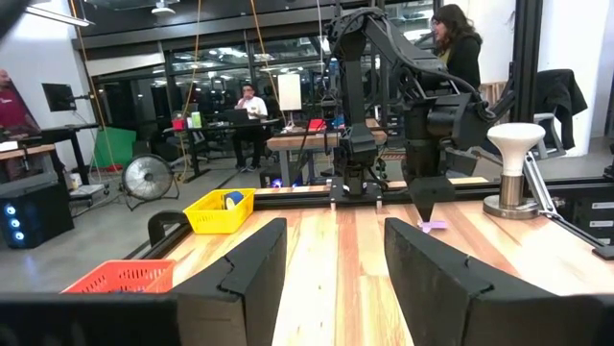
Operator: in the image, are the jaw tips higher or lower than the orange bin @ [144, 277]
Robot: higher
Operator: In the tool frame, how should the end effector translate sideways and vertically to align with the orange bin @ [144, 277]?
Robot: 24.5 cm left, then 22.9 cm down
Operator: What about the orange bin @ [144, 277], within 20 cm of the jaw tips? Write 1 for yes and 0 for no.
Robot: 0
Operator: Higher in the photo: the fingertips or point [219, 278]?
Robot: the fingertips
